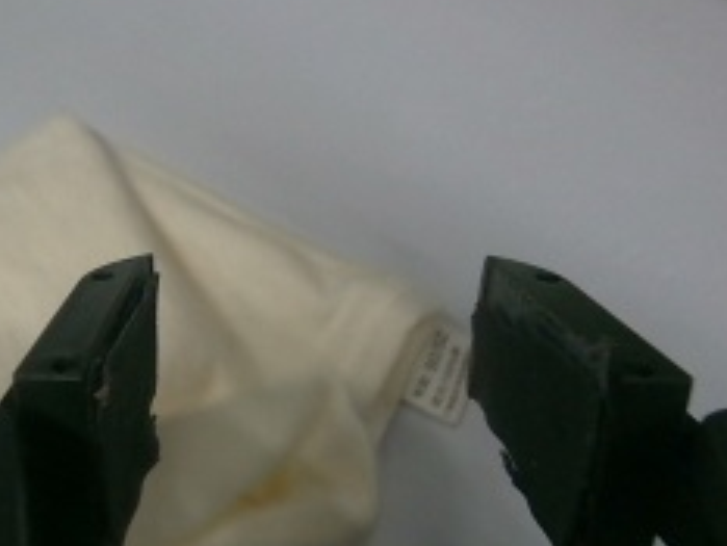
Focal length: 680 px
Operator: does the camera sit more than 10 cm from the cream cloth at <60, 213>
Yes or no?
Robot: yes
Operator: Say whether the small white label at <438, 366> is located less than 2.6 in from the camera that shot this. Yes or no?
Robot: no
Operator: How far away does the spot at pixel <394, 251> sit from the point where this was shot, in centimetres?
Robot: I'd say 16.2 cm.
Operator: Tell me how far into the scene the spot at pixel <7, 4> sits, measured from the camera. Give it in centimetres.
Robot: Around 19.5 cm.
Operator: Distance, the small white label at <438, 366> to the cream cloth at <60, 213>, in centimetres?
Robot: approx 9.8 cm
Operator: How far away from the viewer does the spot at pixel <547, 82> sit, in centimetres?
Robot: That's 19.3 cm.
